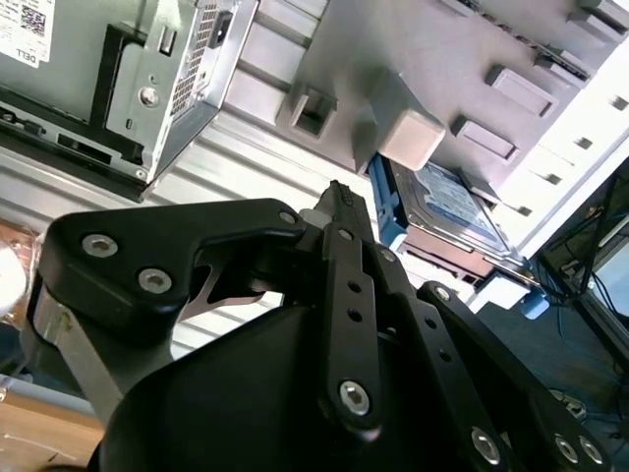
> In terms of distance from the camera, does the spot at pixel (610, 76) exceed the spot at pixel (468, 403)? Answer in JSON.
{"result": true}
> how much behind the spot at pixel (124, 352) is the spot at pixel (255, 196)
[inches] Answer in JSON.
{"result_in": 12.6}
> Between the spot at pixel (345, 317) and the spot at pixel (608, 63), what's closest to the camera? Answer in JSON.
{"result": "spot at pixel (345, 317)"}
